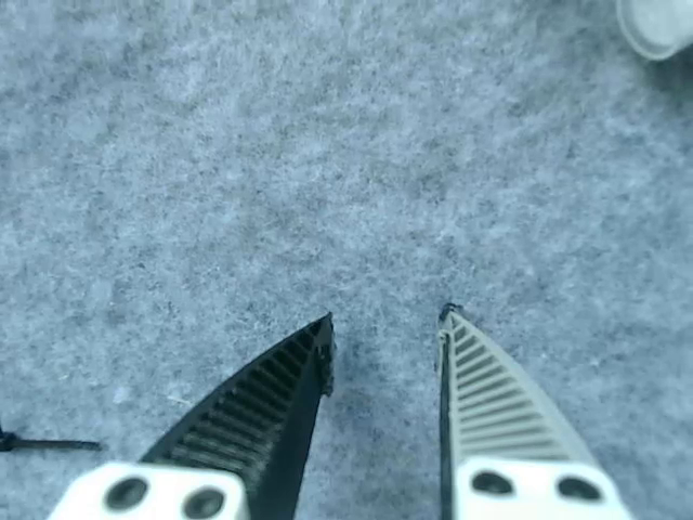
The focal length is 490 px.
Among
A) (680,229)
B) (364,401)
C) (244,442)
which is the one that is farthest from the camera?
(364,401)

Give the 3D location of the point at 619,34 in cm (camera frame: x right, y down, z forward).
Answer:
(6.3, -5.1, 11.2)

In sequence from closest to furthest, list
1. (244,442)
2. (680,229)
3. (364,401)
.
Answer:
(244,442) < (680,229) < (364,401)

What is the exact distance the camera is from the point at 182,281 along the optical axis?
0.464 feet

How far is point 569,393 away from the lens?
0.400 ft

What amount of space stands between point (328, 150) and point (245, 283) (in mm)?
44

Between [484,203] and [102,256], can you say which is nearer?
[484,203]

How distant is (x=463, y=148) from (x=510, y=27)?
2.9 cm

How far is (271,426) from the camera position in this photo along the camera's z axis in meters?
0.09

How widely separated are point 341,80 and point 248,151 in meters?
0.03

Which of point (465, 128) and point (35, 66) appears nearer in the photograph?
point (465, 128)

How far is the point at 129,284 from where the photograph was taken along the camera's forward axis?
145mm

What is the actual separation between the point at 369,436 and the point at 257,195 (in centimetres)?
7.3

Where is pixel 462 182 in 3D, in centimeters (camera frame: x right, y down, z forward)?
(3.0, -1.9, 12.3)

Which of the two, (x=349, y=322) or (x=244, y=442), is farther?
(x=349, y=322)

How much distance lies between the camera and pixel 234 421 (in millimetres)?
88

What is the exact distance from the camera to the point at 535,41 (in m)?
0.12

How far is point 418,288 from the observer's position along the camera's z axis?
12.8 centimetres

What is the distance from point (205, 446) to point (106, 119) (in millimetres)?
103

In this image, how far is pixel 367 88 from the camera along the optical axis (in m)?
0.12

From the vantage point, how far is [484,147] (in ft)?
0.40

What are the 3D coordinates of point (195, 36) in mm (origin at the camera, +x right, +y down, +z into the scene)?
(-40, -61, 133)

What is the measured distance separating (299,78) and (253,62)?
0.044ft
